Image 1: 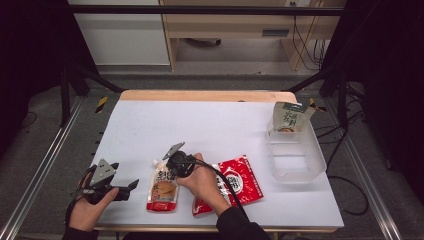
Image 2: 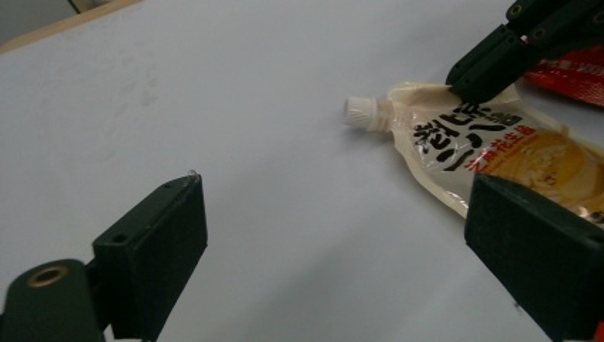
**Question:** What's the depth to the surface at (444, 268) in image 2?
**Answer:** 0.142 metres.

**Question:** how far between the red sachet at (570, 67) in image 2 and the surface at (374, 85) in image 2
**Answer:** 0.115 metres.

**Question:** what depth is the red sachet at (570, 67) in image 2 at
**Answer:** 0.182 metres.

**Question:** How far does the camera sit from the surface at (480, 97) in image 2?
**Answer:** 0.181 metres.

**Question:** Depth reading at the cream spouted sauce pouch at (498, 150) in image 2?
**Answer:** 0.159 metres.

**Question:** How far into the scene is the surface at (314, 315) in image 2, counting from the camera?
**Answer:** 0.138 metres.

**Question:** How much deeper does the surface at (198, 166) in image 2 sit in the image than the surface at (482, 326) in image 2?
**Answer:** 0.070 metres.

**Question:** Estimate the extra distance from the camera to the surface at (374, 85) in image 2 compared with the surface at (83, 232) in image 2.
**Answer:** 0.042 metres.

